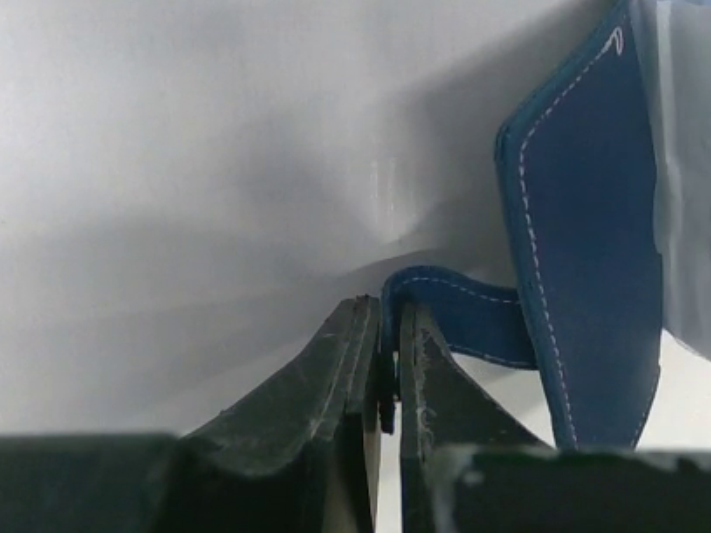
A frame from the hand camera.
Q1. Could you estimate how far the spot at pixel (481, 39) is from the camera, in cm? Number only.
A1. 15.1

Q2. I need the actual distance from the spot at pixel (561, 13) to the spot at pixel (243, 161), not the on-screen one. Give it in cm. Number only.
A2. 8.0

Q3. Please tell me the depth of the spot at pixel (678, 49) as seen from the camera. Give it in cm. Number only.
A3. 15.3

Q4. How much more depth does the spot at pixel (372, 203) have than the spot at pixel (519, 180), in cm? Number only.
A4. 2.9

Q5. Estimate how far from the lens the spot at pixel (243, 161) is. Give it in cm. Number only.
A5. 14.5

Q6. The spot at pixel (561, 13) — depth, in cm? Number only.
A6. 15.5

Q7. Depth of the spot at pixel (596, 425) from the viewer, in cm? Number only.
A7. 16.0

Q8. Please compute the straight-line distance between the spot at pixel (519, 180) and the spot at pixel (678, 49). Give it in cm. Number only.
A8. 6.0

